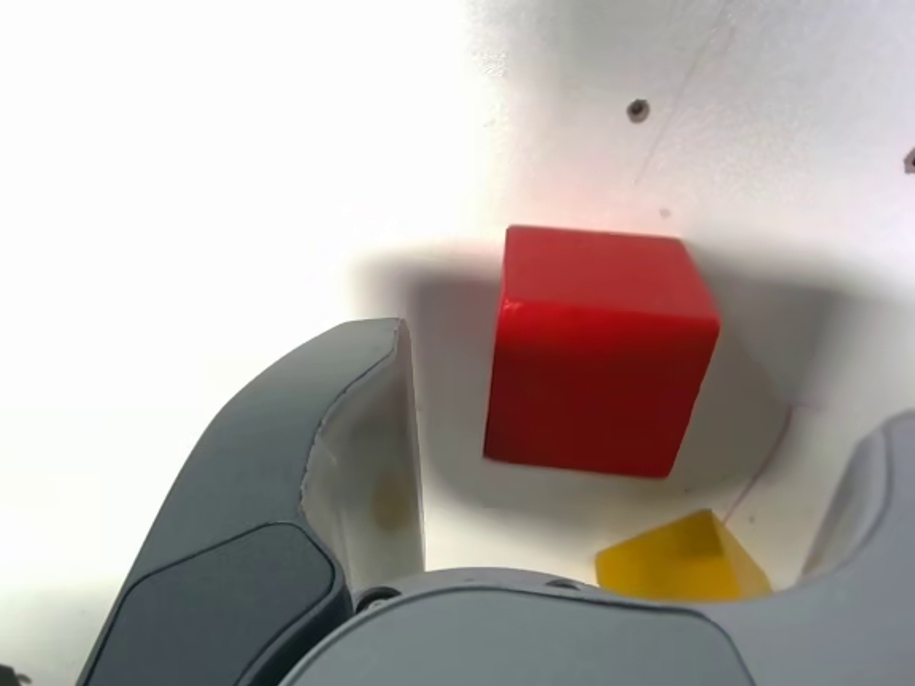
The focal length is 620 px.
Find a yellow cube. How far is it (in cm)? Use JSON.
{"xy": [680, 556], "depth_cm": 17.9}
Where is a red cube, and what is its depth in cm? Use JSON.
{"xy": [598, 350], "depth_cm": 11.1}
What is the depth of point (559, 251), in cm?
13.0
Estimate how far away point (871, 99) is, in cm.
11.9
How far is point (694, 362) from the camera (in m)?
0.109
